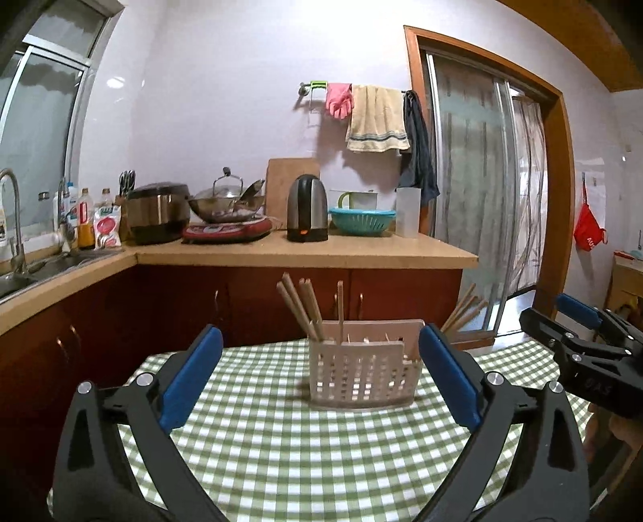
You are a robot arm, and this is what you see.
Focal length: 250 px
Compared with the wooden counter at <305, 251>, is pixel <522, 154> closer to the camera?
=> no
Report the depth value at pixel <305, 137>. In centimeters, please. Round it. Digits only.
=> 113
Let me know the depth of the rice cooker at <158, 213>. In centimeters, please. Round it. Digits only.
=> 79
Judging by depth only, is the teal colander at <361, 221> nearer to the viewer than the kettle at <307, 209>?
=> no
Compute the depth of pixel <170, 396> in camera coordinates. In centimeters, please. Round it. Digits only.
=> 6
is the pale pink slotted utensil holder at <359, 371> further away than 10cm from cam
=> yes
